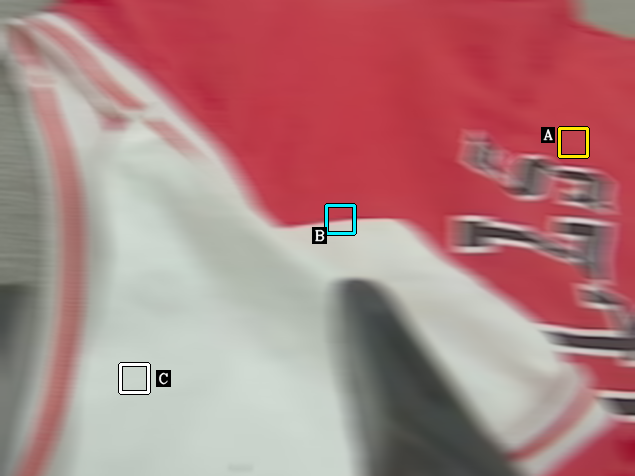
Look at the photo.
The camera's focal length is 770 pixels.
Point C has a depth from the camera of 179 millimetres.
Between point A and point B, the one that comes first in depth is point B.
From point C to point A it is 211 millimetres.
